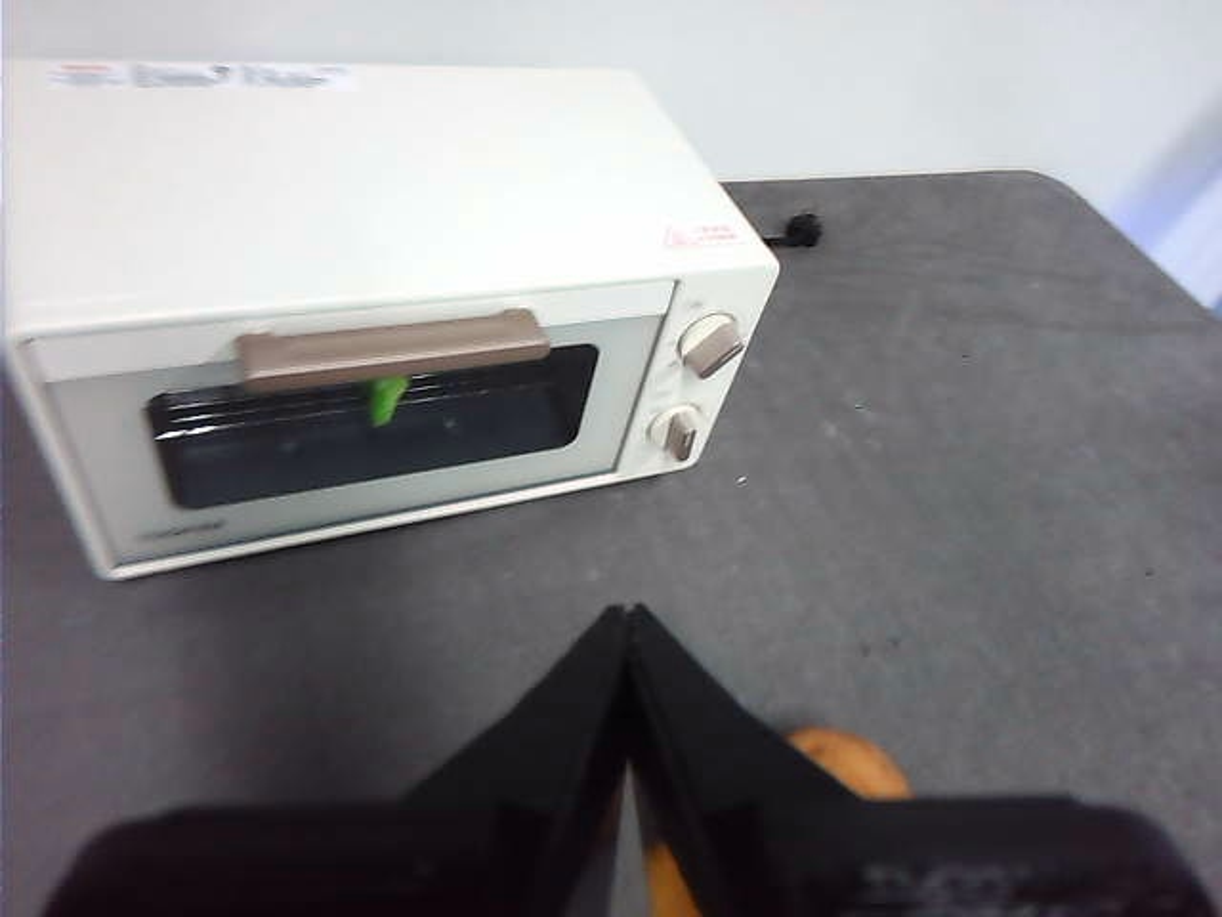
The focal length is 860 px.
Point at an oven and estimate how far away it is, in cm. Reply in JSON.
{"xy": [380, 191], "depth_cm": 43.7}
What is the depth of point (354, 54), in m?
0.688
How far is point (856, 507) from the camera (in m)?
0.655
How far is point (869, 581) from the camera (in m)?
0.611
